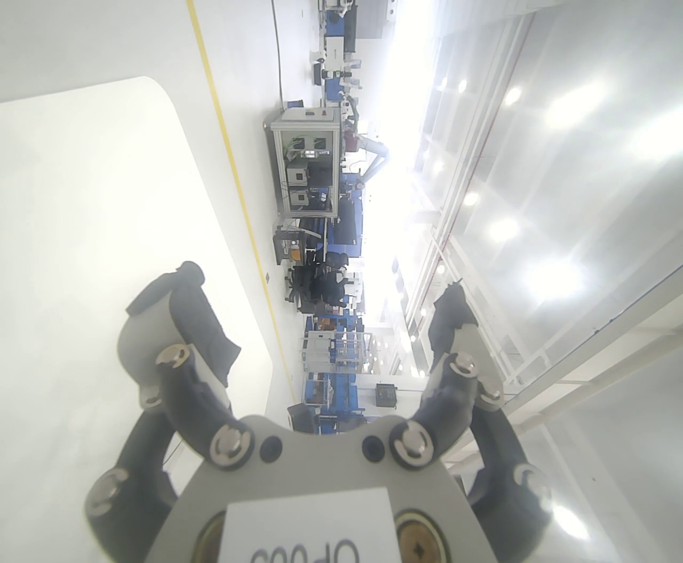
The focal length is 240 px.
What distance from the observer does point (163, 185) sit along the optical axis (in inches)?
14.26

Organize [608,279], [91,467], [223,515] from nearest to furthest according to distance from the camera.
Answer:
[223,515], [91,467], [608,279]

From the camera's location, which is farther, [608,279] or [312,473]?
[608,279]

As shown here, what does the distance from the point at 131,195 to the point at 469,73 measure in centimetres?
711.7

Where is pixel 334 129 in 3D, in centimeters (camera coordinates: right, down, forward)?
(7.1, -167.4, 265.6)

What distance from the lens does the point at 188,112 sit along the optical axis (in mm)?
1378

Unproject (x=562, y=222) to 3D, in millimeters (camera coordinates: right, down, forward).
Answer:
(3148, -777, 3201)

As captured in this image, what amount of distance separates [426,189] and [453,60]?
276.8cm

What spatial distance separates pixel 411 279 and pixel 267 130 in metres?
5.656

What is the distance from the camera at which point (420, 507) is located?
58 millimetres

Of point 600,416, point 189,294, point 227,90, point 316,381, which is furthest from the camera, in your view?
point 316,381

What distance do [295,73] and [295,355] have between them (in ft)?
16.674

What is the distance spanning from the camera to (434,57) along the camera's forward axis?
5794 mm

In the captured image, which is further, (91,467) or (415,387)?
(415,387)

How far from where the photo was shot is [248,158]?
2.232 m

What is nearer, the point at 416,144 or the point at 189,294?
the point at 189,294

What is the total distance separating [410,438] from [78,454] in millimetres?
366

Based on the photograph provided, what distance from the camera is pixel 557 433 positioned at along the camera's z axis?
11.883ft

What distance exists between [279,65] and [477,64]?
14.148 feet

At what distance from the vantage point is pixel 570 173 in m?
3.071

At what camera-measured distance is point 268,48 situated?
2582 mm

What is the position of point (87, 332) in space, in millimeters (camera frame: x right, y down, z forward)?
(-263, 58, 260)

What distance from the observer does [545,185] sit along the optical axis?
349.4 cm
